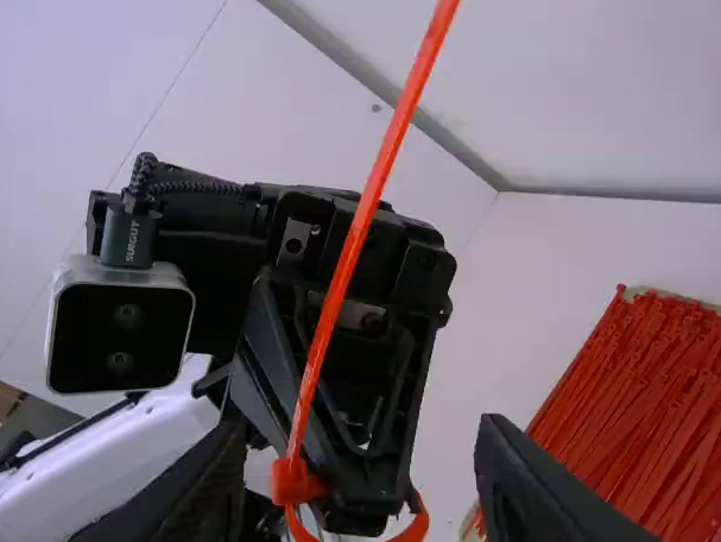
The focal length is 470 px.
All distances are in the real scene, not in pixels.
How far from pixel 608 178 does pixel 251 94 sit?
0.581m

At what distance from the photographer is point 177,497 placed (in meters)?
0.063

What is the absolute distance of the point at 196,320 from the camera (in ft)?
0.580

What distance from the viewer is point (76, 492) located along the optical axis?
0.289 m

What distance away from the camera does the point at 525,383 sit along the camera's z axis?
61.0 centimetres

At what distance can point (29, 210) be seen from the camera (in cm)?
73.5

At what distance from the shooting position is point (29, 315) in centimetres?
76.0

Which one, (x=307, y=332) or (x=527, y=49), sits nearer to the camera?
(x=307, y=332)

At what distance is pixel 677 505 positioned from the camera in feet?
1.269

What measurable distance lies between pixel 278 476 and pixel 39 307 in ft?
2.732

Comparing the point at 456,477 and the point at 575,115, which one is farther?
the point at 456,477

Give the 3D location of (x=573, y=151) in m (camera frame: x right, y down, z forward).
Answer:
(0.304, -0.171, 0.665)

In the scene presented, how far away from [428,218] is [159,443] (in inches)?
27.89

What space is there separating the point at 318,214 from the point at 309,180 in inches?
27.16

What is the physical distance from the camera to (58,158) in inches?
28.86

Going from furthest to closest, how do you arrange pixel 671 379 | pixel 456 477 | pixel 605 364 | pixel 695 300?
1. pixel 456 477
2. pixel 605 364
3. pixel 695 300
4. pixel 671 379

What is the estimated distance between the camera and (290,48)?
0.791 metres

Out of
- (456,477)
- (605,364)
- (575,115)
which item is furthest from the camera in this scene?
(456,477)

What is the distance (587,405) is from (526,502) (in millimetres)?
503

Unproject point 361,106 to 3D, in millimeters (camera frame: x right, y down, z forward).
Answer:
(2, -297, 840)

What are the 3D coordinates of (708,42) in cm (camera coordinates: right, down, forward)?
(28.0, -18.4, 37.3)

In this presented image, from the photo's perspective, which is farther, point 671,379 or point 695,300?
point 695,300

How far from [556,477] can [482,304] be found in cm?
74.0
